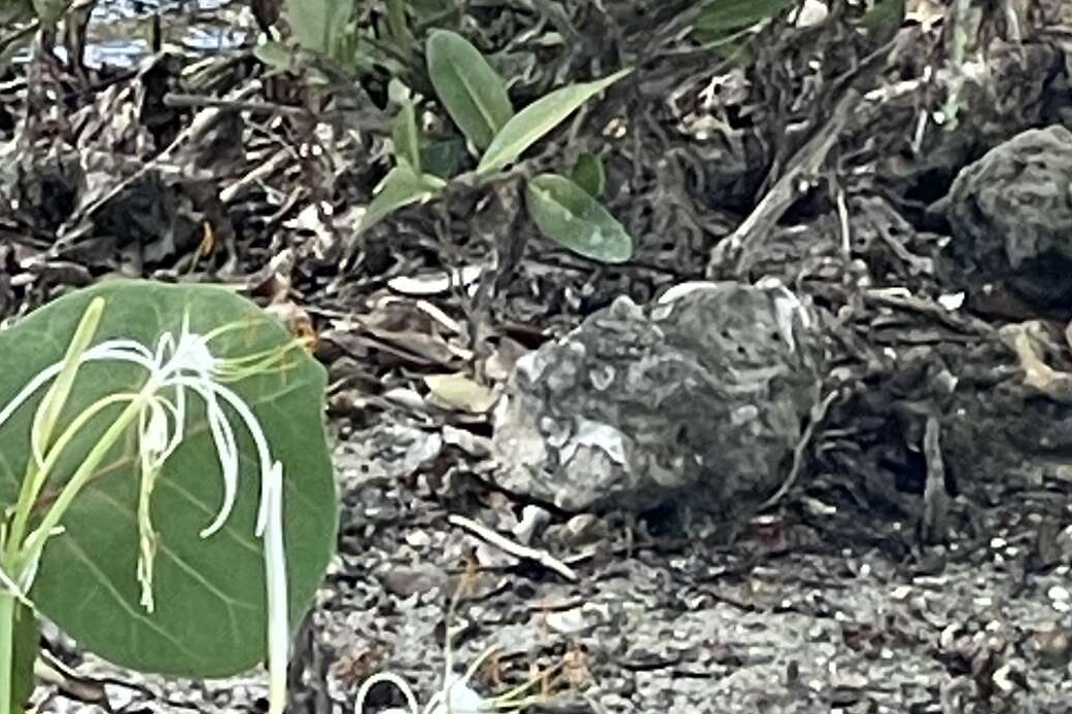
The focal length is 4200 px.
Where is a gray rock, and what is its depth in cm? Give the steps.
Pixel: (663, 401)
Edges: (494, 456), (820, 351)
Span in the image = √((820 − 494)² + (456 − 351)²) = 342 px
Actual span ≈ 31.8 cm
Distance = focal length × actual span / span in the image = 4200 × 31.8 / 342 = 390.5 cm
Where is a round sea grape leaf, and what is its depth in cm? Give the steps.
Pixel: (186, 482)
Edges: (65, 300), (258, 663)
Span in the image = √((258 − 65)² + (663 − 300)²) = 411 px
Actual span ≈ 19.7 cm
Distance = focal length × actual span / span in the image = 4200 × 19.7 / 411 = 201.3 cm
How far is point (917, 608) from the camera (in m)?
3.714
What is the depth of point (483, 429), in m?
4.178
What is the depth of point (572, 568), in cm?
384.8
